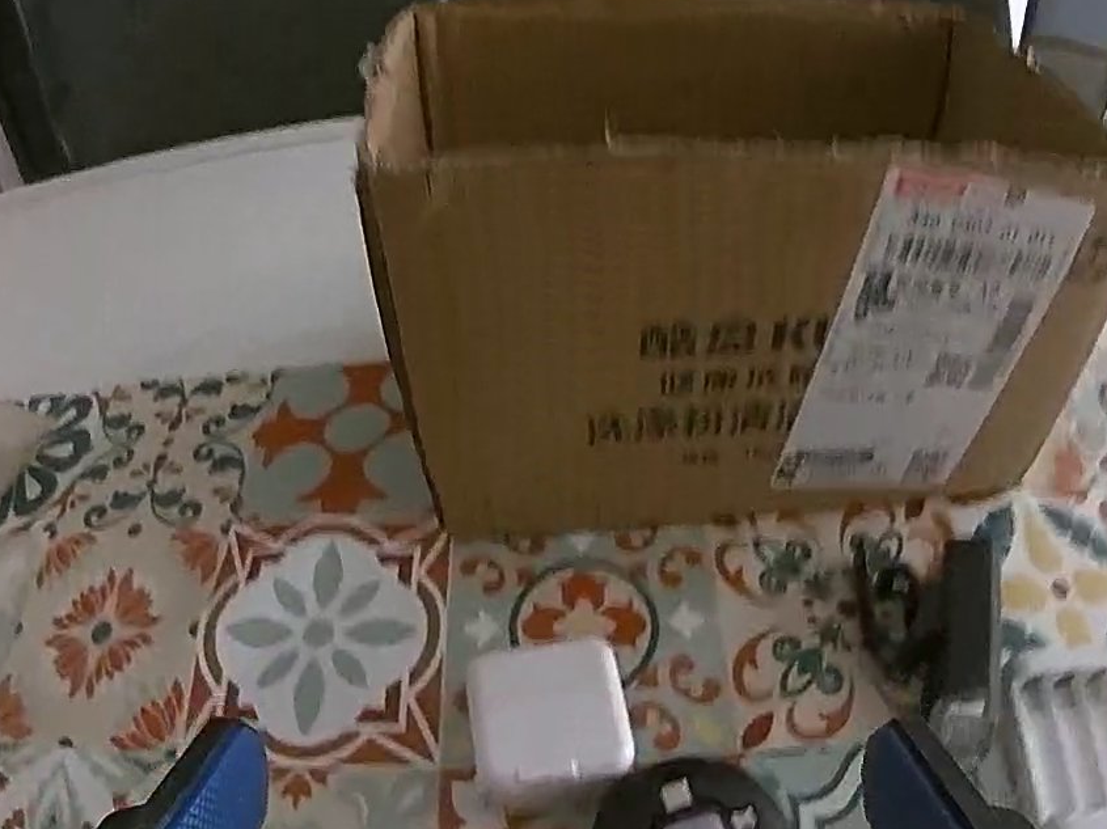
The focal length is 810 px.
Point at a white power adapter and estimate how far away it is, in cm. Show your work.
Pixel: (548, 706)
Opposite edges: (473, 738), (627, 710)
Span in pixels = sqrt((627 - 473)^2 + (738 - 710)^2) = 157 px
Actual span ≈ 4.4 cm
Depth = focal length * actual span / span in pixels = 810 * 4.4 / 157 = 22.7 cm
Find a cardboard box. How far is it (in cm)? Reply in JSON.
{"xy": [621, 198], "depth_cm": 18.6}
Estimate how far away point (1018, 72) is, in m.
0.242
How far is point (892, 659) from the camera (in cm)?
24.8
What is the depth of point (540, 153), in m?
0.176
